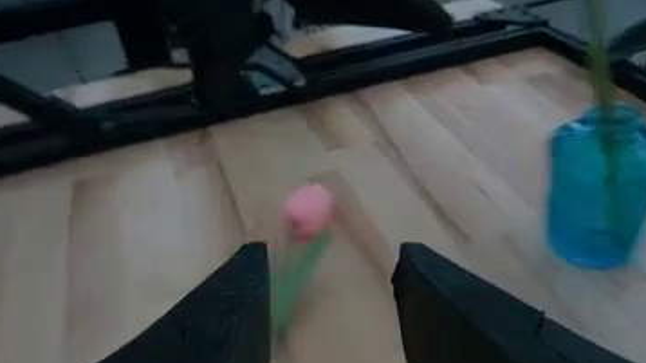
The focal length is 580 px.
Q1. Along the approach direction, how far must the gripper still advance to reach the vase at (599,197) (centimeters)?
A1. 22.9

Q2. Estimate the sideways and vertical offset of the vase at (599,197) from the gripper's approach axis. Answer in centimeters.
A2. right 18.2, then down 8.7

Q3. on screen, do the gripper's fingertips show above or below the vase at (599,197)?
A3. below

